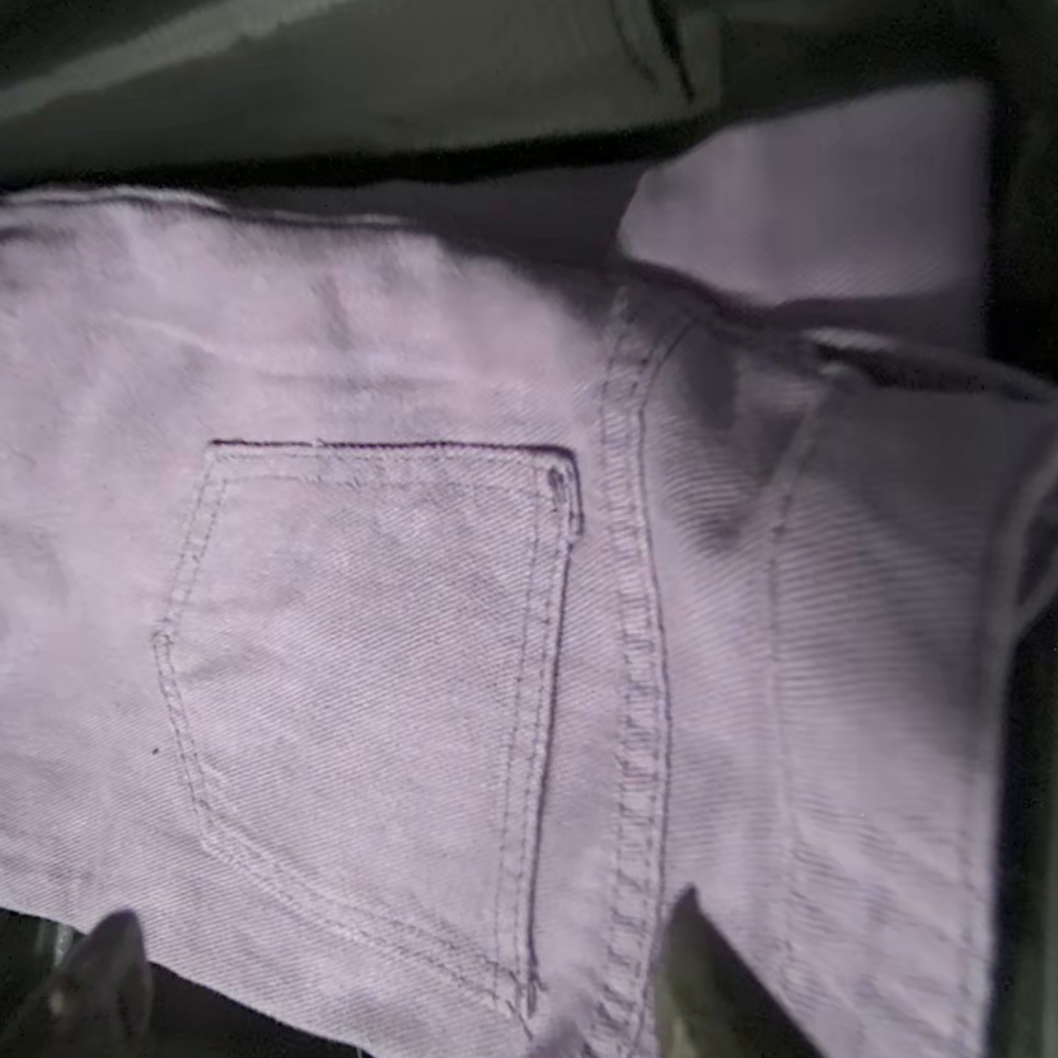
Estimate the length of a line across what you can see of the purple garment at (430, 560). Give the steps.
Real size ~ 19.8 cm
Edges: (333, 1037), (493, 255)
Size in pixels = sqrt((493 - 333)**2 + (1037 - 255)**2) = 798 px
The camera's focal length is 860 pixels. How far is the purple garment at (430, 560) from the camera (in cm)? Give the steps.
Distance = focal length * real size / size in pixels = 860 * 19.8 / 798 = 21.3 cm
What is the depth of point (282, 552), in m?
0.231
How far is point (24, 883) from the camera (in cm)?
29.7
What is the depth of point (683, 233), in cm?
16.8
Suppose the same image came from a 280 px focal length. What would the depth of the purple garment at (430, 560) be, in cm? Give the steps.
Distance = focal length * real size / size in pixels = 280 * 19.8 / 798 = 6.9 cm
